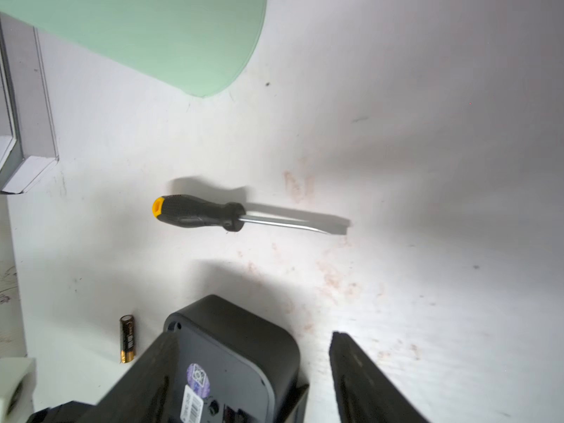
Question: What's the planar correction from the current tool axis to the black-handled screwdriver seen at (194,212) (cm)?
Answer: Left 4.4 centimeters and up 0.5 centimeters

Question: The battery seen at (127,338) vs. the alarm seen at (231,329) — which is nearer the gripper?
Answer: The alarm

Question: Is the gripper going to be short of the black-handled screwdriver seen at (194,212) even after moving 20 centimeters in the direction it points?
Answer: No

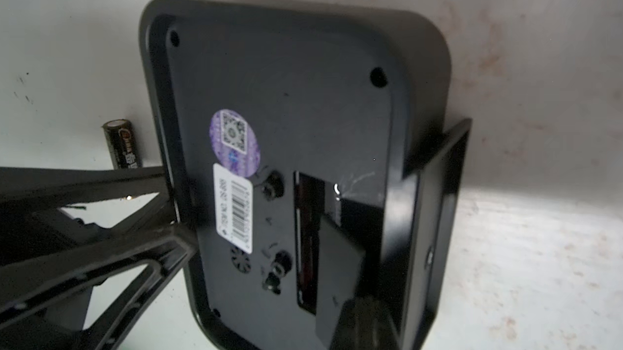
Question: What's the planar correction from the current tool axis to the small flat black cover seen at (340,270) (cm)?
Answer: Left 0.6 centimeters and up 1.1 centimeters

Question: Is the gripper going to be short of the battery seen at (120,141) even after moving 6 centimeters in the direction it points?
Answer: Yes

